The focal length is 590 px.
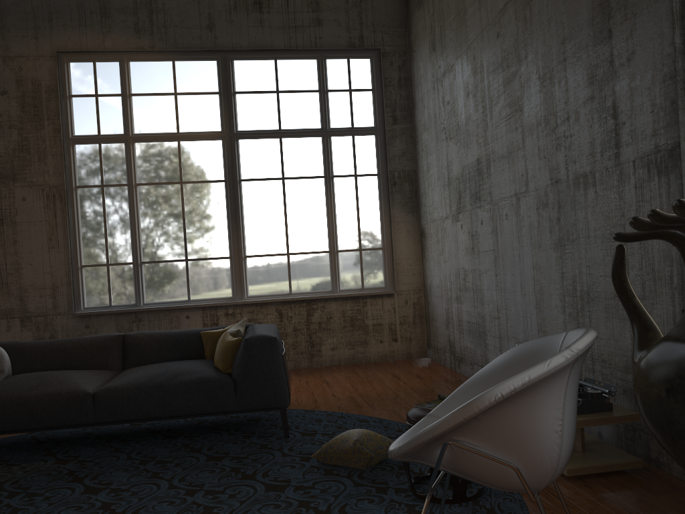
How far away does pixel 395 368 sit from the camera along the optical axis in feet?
25.0

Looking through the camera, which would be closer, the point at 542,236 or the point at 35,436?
the point at 542,236

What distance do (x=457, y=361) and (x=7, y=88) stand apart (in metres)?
6.61

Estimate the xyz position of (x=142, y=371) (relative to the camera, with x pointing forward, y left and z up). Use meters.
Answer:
(4.85, 1.64, -0.78)

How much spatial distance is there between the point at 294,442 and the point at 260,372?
0.59 meters

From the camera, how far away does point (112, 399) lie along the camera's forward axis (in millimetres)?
4501

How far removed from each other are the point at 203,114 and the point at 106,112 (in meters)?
1.25

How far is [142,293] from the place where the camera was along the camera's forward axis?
25.7 feet

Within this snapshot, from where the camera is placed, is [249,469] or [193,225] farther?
[193,225]

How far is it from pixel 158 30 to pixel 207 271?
10.6 ft

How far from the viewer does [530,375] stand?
1836mm

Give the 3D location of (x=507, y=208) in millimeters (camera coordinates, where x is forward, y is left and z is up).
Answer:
(5413, -1505, 617)

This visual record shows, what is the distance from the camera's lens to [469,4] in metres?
5.98

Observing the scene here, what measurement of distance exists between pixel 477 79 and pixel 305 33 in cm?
317

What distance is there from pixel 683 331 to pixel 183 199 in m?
6.59

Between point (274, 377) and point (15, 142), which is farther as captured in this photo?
point (15, 142)

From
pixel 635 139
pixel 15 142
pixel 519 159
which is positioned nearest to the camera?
pixel 635 139

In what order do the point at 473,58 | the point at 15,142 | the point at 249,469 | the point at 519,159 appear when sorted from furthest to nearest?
the point at 15,142 > the point at 473,58 > the point at 519,159 > the point at 249,469

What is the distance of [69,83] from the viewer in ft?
25.3

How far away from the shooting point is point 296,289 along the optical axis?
815cm

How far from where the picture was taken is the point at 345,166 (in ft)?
27.0

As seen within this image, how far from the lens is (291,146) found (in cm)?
814

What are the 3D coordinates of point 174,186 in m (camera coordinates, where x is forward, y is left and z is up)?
(7.91, 2.25, 1.20)
